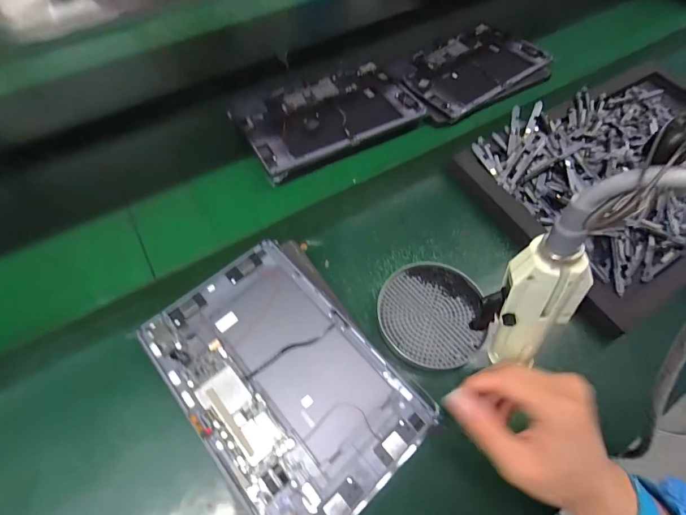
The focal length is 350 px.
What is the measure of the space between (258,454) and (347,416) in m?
0.083

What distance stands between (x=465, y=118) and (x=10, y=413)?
648 mm

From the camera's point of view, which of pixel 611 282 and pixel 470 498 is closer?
pixel 470 498

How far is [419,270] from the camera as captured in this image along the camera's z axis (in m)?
0.397

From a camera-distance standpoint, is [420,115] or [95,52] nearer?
[420,115]

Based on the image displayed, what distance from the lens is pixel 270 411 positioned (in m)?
0.323

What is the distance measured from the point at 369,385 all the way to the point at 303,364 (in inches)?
2.61

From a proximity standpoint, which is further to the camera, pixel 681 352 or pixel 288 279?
pixel 288 279

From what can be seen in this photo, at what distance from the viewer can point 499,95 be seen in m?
0.555

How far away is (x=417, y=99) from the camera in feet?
1.747

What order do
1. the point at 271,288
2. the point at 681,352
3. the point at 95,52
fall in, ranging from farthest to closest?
the point at 95,52
the point at 271,288
the point at 681,352

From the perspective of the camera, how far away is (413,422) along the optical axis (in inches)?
12.42

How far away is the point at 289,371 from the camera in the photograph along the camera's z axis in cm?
34.0

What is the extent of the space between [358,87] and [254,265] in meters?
0.343

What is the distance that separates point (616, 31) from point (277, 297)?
0.782m

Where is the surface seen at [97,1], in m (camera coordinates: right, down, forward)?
(-0.609, -0.633, 0.872)

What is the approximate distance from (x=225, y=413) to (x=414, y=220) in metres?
0.301

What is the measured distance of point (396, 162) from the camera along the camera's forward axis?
0.490 m

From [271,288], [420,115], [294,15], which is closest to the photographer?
[271,288]

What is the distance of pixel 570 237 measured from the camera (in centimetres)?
17.6

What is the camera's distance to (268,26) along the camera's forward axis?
88.1 centimetres

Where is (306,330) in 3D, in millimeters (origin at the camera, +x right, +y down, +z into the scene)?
(-37, 74, 358)

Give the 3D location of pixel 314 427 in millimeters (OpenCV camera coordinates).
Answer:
(-26, 153, 317)
